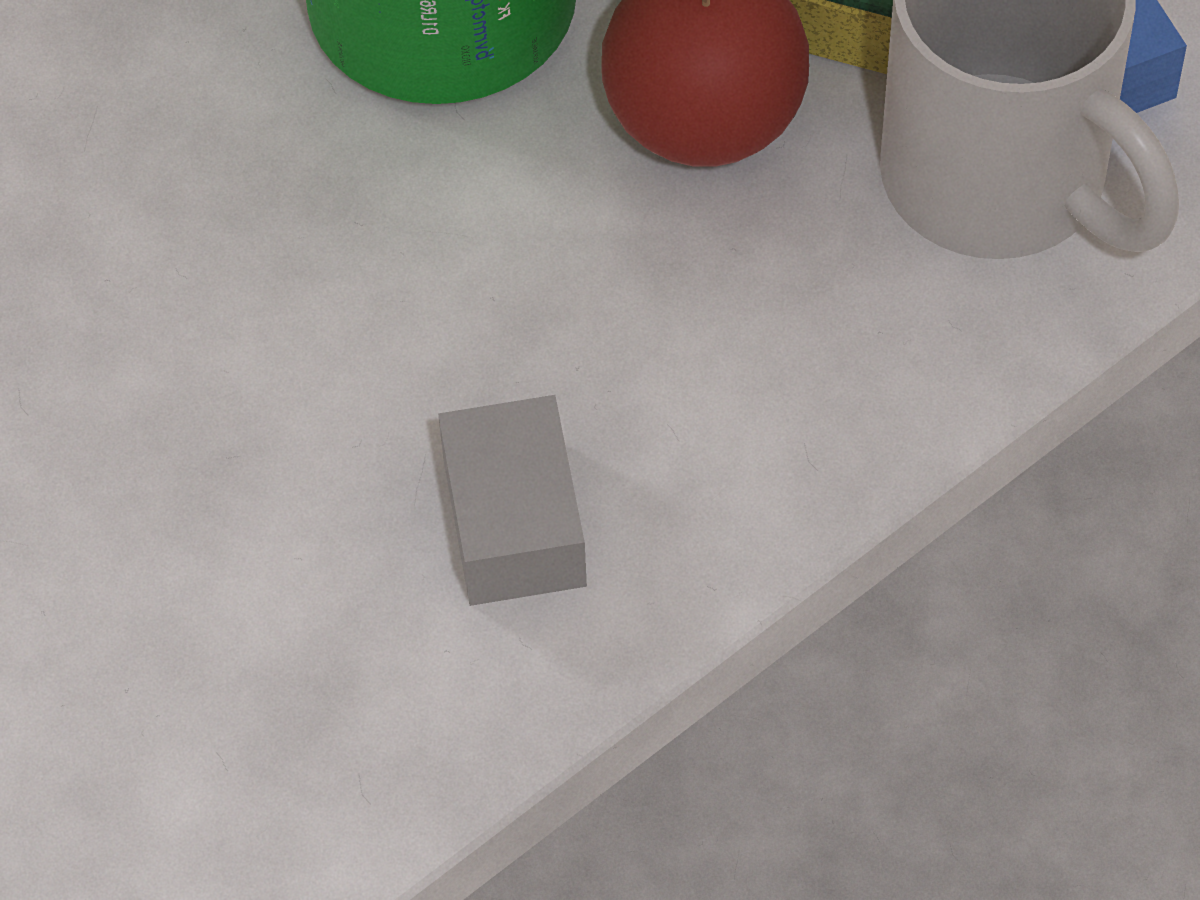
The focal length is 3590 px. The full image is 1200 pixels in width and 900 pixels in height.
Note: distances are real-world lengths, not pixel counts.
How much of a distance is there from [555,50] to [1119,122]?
197mm

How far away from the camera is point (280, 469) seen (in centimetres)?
107.4

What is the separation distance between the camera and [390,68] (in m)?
1.12

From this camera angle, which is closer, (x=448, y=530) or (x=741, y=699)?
(x=448, y=530)

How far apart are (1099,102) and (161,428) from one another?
0.30 metres

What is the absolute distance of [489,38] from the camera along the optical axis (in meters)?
1.11

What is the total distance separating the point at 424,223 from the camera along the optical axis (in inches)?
44.04

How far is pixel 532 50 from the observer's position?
113.0 centimetres

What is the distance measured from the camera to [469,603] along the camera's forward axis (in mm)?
1048

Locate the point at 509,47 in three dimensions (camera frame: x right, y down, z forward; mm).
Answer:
(-28, -126, 1120)

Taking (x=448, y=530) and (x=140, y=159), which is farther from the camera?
(x=140, y=159)

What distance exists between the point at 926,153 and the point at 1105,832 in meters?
0.88

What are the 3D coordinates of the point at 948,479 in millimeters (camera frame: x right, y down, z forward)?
(104, 9, 1068)

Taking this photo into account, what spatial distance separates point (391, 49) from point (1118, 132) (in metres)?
0.23

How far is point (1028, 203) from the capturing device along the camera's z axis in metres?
1.08

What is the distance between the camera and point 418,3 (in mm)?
1090

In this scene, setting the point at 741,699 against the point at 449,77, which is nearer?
the point at 449,77

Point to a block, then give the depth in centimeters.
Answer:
(513, 500), 103.7 centimeters
